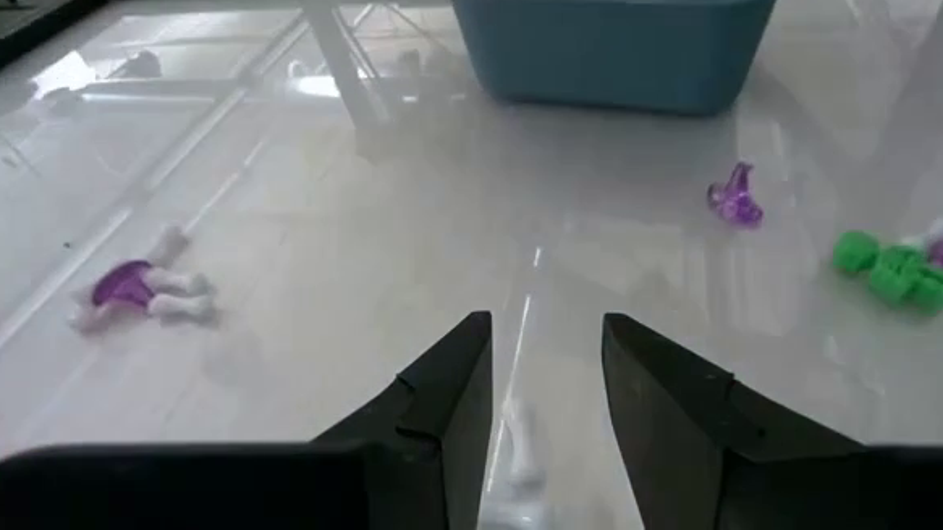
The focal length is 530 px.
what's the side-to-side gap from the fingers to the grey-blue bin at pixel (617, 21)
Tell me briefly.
Close to 3.9 cm right.
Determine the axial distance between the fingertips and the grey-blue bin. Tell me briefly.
14.4 cm more.
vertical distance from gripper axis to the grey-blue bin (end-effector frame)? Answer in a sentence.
Move 6.8 cm up.
